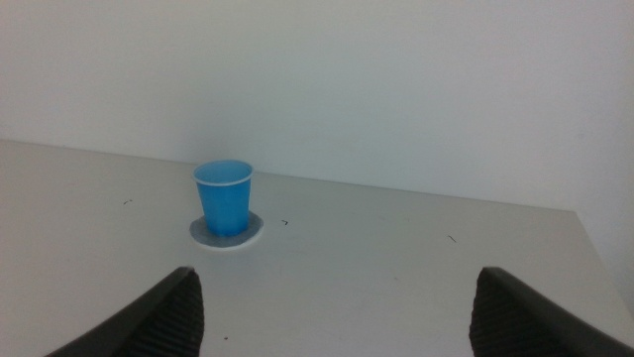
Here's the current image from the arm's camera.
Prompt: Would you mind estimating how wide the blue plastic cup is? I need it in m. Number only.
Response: 0.055

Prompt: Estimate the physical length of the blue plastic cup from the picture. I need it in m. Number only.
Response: 0.092

